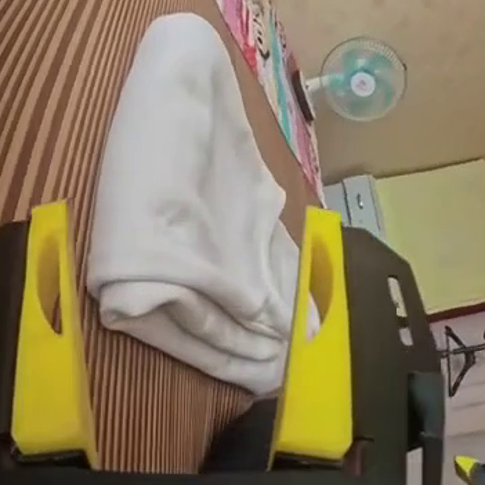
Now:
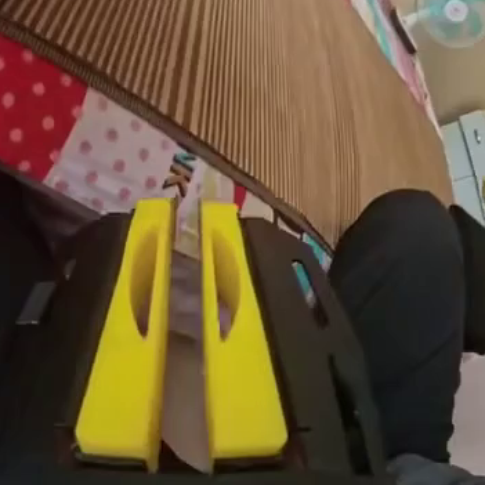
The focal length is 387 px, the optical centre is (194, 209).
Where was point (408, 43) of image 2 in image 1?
[306, 111]
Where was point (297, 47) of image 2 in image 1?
hidden
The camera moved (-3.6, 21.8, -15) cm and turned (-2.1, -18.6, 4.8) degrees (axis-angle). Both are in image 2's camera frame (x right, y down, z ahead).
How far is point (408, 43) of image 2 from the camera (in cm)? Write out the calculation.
In image 1: (306, 111)
Lens distortion: too large to triangulate
Depth by eye: about 157.7 cm
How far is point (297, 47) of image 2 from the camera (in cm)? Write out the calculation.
In image 1: hidden, so can't triangulate
Depth by eye: about 58.2 cm
